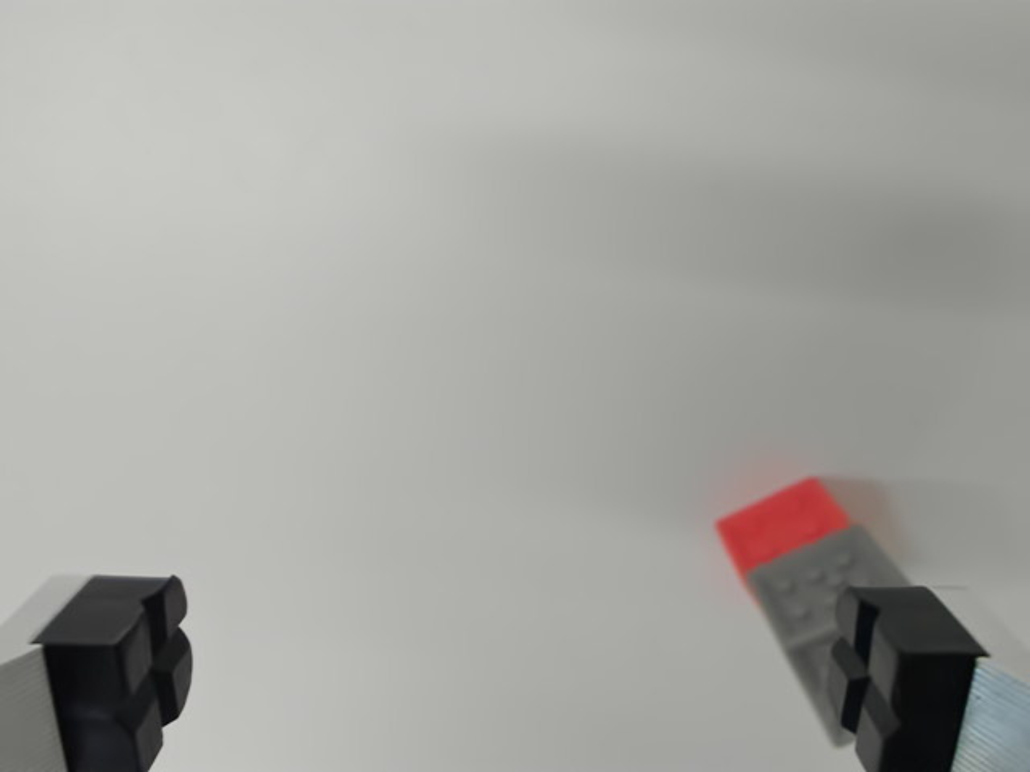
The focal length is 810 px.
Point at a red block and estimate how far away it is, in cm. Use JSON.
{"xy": [792, 518], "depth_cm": 38.3}
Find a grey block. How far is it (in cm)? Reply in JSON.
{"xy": [799, 587], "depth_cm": 33.5}
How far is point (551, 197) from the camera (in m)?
0.360
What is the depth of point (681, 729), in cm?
44.9
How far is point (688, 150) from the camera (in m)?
0.354
